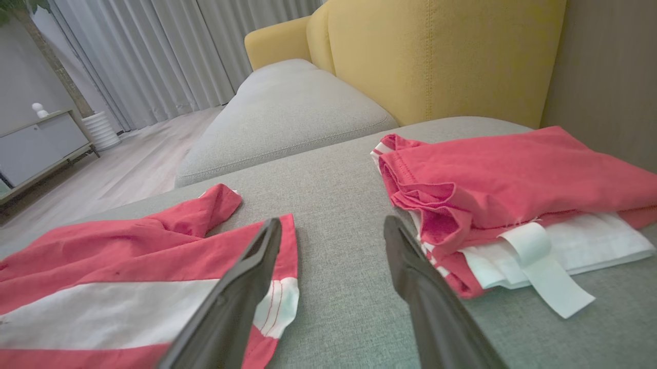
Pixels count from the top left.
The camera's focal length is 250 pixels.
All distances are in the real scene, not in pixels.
The distance separating the spot at pixel (x=111, y=245) and the spot at pixel (x=193, y=73) is roughly 3.70 m.
The depth of the spot at pixel (x=283, y=74) is 1.47 m.
The distance from the spot at pixel (x=217, y=161) to the spot at pixel (x=207, y=39) is 3.25 m.
Of the spot at pixel (x=207, y=39) and the spot at pixel (x=115, y=287), the one with the larger depth is the spot at pixel (x=207, y=39).
The spot at pixel (x=111, y=245) is at a depth of 0.19 m.
The camera is separated from the spot at pixel (x=530, y=325) by 0.14 m.
Depth comparison of the spot at pixel (x=193, y=73) and the spot at pixel (x=217, y=161): the farther is the spot at pixel (x=193, y=73).
The vector from the spot at pixel (x=530, y=325) to the spot at pixel (x=115, y=287) has a length of 0.25 m.
